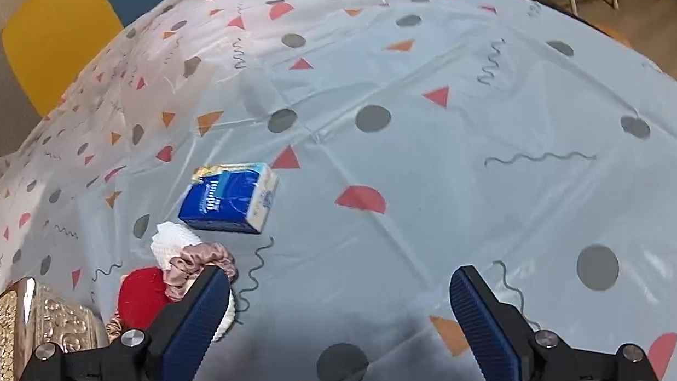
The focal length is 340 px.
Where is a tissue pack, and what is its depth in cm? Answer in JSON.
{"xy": [229, 201], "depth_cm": 25.2}
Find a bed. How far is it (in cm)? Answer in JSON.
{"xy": [456, 132], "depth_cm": 25.9}
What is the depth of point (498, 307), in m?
0.086
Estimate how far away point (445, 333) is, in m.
0.173
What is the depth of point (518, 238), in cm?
19.2
